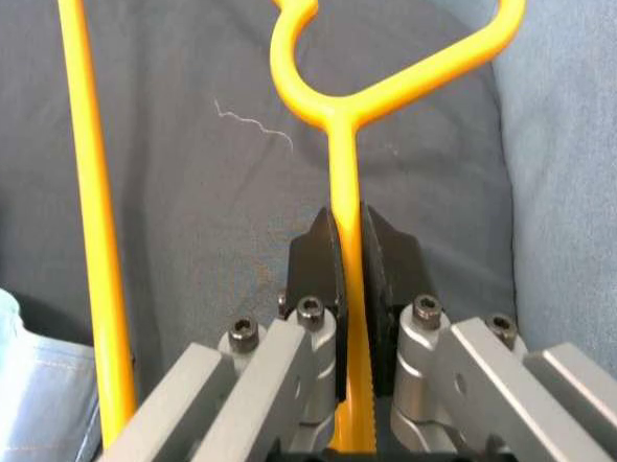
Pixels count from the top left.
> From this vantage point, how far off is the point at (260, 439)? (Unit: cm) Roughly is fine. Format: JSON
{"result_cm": 6}
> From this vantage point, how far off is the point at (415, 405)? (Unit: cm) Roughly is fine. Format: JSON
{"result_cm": 9}
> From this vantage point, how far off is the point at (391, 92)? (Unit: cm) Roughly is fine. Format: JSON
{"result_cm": 14}
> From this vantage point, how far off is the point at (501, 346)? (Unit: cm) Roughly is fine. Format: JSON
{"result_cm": 7}
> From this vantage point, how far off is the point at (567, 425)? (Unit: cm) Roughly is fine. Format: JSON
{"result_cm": 6}
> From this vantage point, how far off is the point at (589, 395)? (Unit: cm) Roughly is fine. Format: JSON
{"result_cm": 7}
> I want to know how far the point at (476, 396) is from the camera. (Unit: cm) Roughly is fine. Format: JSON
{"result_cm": 7}
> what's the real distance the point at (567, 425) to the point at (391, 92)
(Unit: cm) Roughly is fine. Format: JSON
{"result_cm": 11}
